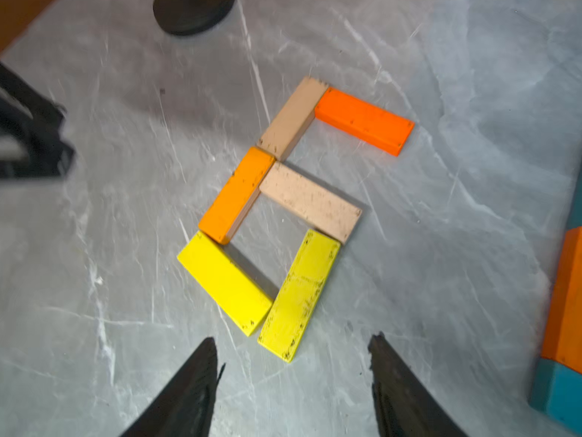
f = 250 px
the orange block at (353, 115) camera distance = 23.5 cm.
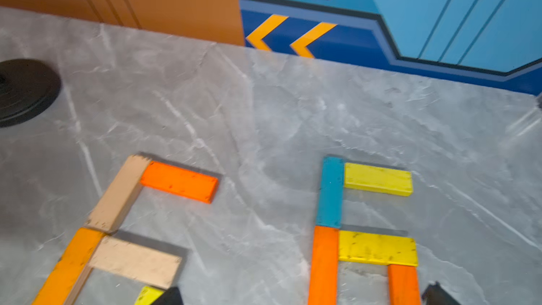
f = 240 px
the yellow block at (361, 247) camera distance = 28.0 cm.
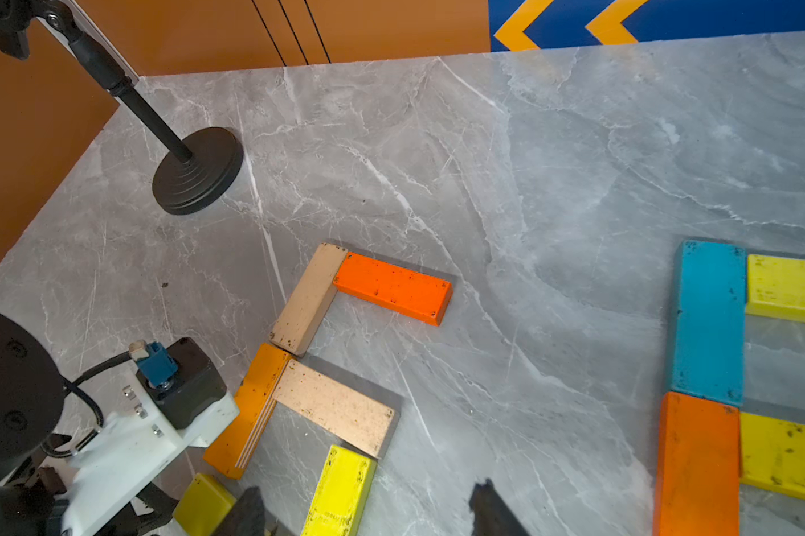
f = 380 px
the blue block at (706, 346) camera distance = 20.5 cm.
